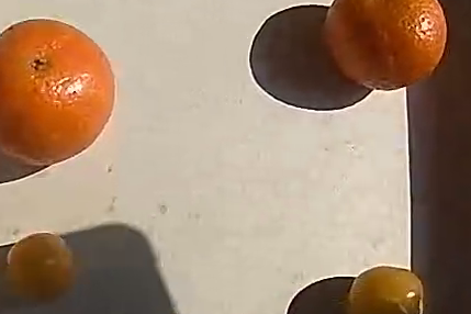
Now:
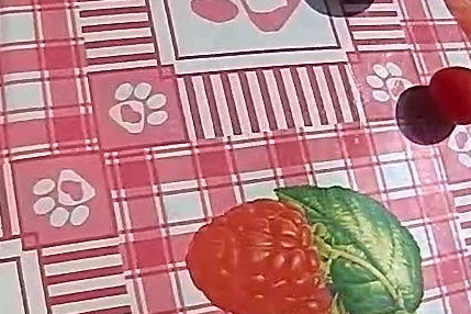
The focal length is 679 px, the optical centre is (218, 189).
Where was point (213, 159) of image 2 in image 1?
out of view
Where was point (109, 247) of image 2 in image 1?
out of view
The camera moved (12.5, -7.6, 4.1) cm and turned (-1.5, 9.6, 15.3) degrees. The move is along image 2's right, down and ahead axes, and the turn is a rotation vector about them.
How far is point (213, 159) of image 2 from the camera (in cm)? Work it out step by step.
Match in image 1: out of view, so can't triangulate
Depth by eye ≈ 23.2 cm
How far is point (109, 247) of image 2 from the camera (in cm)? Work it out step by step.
Match in image 1: out of view, so can't triangulate
Depth by eye ≈ 21.3 cm
